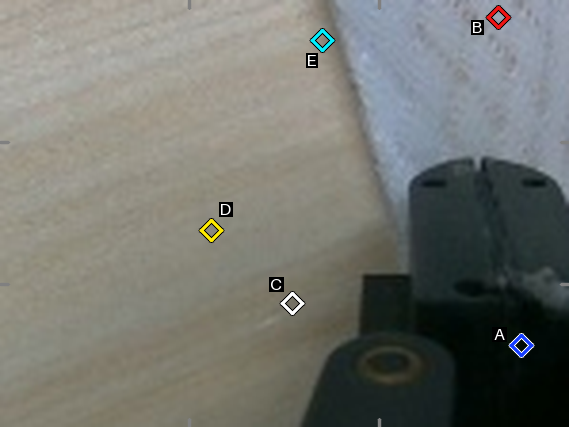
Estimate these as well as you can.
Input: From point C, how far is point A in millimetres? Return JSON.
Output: {"answer_mm": 44}
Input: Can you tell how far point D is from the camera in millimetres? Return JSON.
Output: {"answer_mm": 111}
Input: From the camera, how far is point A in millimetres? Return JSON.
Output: {"answer_mm": 72}
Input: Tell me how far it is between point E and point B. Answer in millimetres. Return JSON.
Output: {"answer_mm": 25}
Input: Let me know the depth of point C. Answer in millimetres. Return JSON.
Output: {"answer_mm": 112}
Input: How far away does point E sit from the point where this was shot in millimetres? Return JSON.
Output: {"answer_mm": 113}
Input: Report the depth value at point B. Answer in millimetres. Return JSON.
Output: {"answer_mm": 111}
